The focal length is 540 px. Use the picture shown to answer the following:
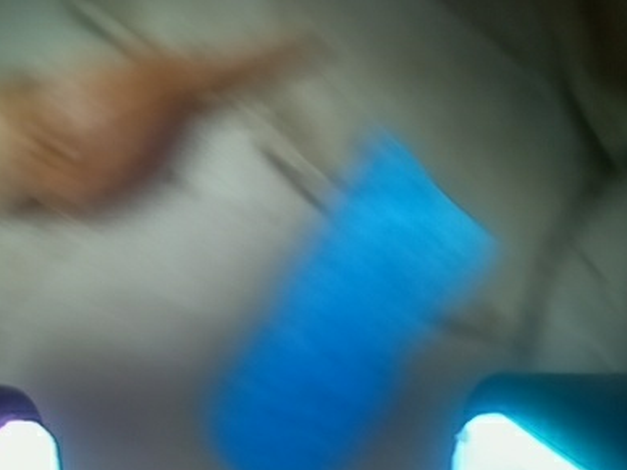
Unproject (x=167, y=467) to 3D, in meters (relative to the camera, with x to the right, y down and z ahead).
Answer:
(-0.031, 0.050, 0.109)

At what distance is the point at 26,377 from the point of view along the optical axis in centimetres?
10.4

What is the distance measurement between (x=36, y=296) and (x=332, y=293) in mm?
64

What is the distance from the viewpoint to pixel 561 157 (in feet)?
0.440

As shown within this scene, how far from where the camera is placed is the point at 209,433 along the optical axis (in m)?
0.112

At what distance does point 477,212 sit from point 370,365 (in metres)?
0.043

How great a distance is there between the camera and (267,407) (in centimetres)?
11.5

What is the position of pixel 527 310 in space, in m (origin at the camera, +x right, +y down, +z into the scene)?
(0.050, 0.018, 0.128)

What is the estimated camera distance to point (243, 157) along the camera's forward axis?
118 mm

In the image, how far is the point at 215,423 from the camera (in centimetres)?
11.2

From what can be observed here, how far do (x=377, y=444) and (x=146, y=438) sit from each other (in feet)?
0.166

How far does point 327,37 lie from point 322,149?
2.6 centimetres

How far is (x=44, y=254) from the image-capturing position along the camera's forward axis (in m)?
0.107

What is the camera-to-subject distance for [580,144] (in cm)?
13.5

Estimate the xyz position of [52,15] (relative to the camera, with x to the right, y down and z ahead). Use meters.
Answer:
(-0.057, -0.049, 0.110)

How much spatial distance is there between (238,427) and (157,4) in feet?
0.313

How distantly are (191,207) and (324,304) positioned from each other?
3.6 centimetres

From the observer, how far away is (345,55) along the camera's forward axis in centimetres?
12.4
